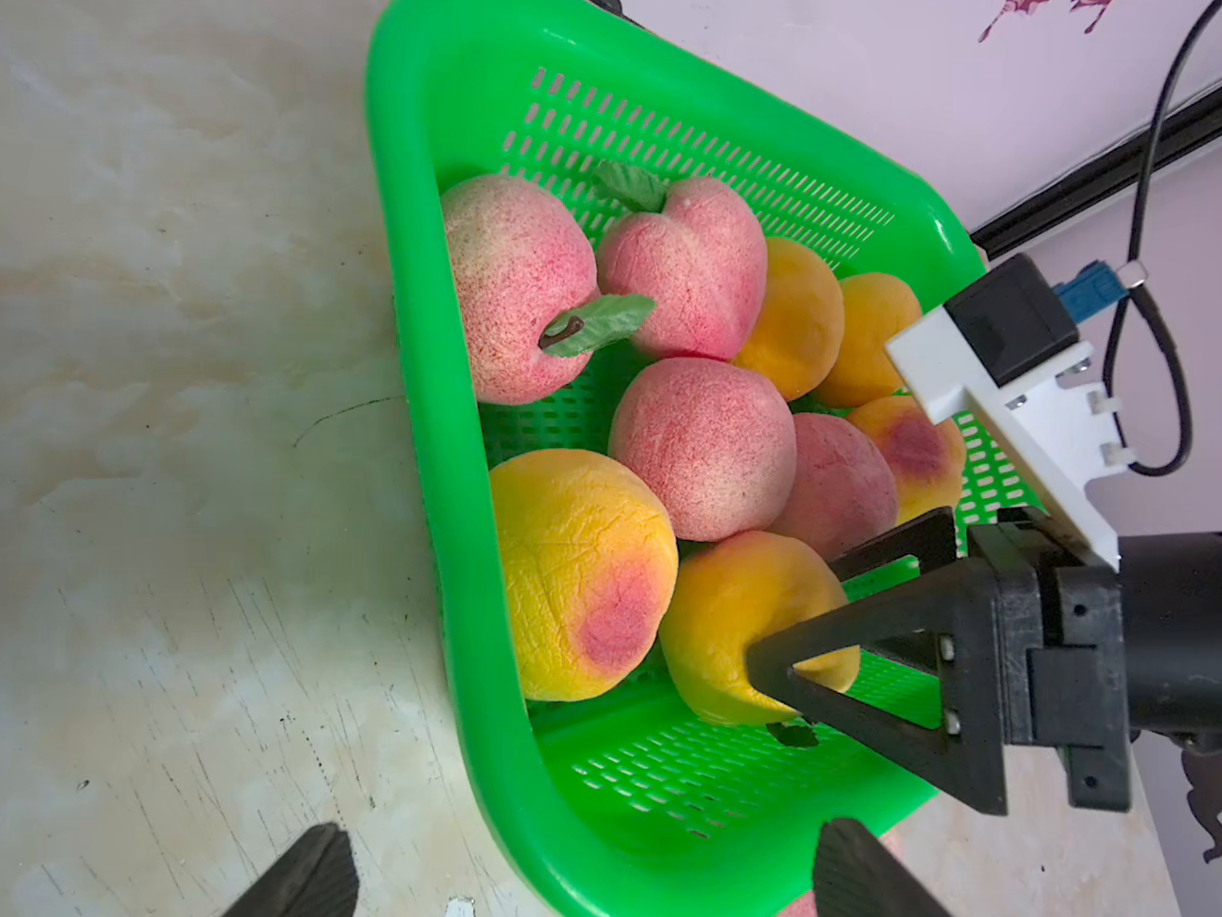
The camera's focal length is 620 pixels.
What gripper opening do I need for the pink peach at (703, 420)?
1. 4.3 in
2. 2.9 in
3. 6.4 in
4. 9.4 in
2.
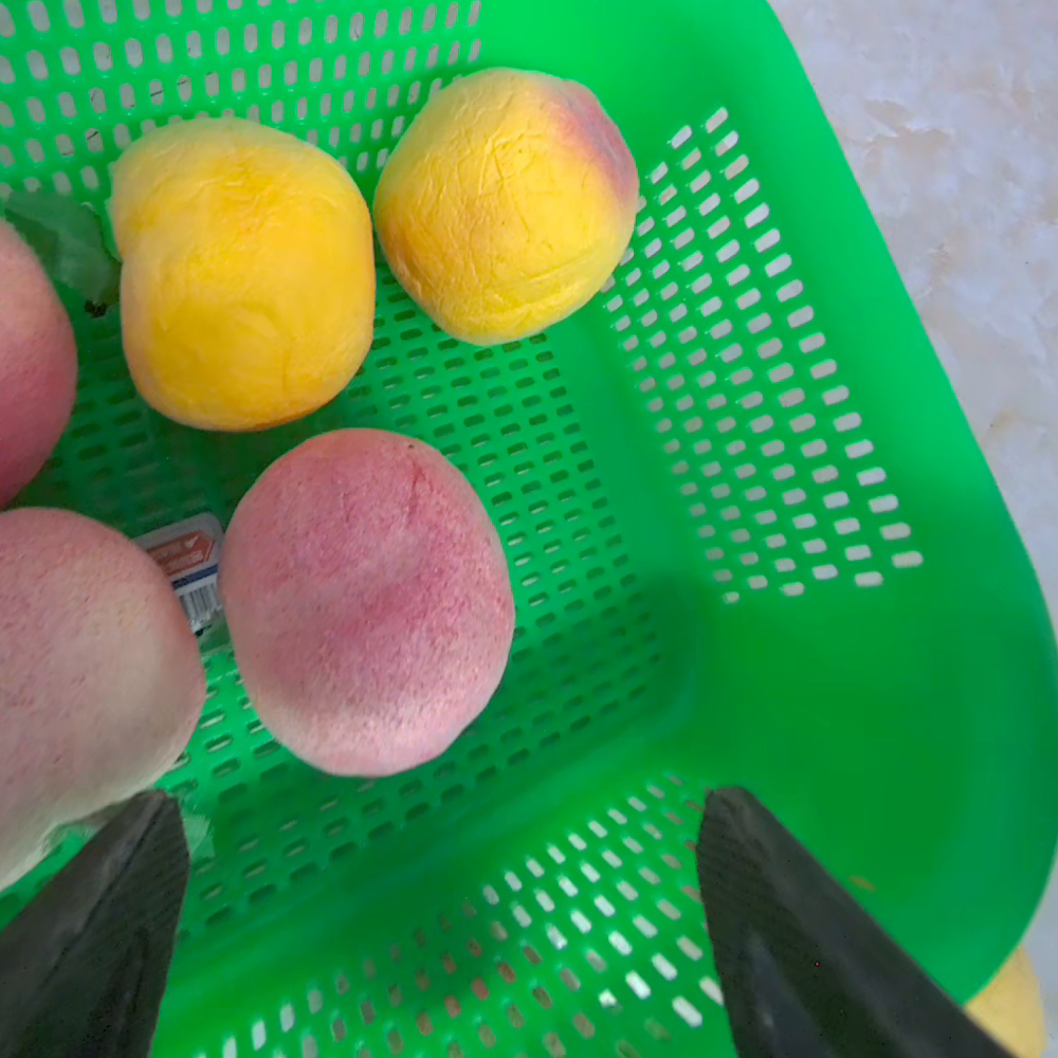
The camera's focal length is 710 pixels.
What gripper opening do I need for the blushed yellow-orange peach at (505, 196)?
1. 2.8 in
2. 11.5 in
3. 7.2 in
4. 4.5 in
1.
